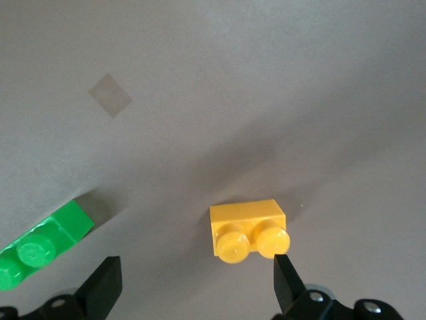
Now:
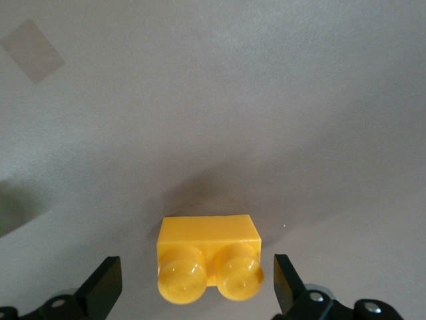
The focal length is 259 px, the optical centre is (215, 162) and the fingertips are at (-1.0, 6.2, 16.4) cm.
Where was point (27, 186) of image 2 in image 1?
[111, 191]
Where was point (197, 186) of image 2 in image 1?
[231, 180]
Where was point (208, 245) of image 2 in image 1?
[247, 222]
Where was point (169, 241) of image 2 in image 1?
[218, 221]
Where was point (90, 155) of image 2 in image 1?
[152, 163]
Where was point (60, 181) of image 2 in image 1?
[133, 185]
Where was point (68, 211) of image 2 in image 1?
[140, 207]
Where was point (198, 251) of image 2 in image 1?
[240, 226]
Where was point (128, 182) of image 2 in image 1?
[181, 181]
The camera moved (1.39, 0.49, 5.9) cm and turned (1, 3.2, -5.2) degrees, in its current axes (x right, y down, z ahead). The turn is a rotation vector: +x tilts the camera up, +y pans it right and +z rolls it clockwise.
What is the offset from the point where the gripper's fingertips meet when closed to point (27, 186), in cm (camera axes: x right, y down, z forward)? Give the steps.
Same point in image 1: (111, 191)
Lens distortion: small
Corrected for the turn = (111, 191) rotated by (-1, -3.2, 5.2) degrees = (91, 186)
Shift in x = 91 - 27 = 64 px
Pixels from centre = 91 - 215 = -124 px
Depth = (focal length × move right - pixels from centre × move ahead) / shift = (259 × 1.39 - (-124) × 5.9) / 64 = (360.01 - (-731.6)) / 64 = 1091.61 / 64 = 17.1 cm
Right of the camera ≈ -12.6 cm
Down from the camera ≈ 1.6 cm
From the fingertips = (right, down, depth) - fingertips = (-12.6, 1.6, 17.1) - (-1.0, 6.2, 16.4) = (-11.6, -4.6, 0.7) cm
If I closed now, would that point be between the fingertips? no
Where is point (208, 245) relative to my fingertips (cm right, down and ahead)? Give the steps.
Same point in image 1: (247, 222)
Lens distortion: small
Corrected for the turn = (247, 222) rotated by (-1, -3.2, 5.2) degrees = (227, 228)
Shift in x = 227 - 208 = 19 px
Pixels from centre = 227 - 215 = 12 px
Depth = (focal length × move right - pixels from centre × move ahead) / shift = (259 × 1.39 - 12 × 5.9) / 19 = (360.01 - 70.8) / 19 = 289.21 / 19 = 15.2 cm
Right of the camera = (x - centre x) × depth / focal length = (208 - 215) × 15.2 / 259 = -0.4 cm
Down from the camera = (y - centre y) × depth / focal length = (245 - 162) × 15.2 / 259 = 4.9 cm
From the fingertips = (right, down, depth) - fingertips = (-0.4, 4.9, 15.2) - (-1.0, 6.2, 16.4) = (0.6, -1.3, -1.2) cm
If I closed now, would that point be between the fingertips? maybe
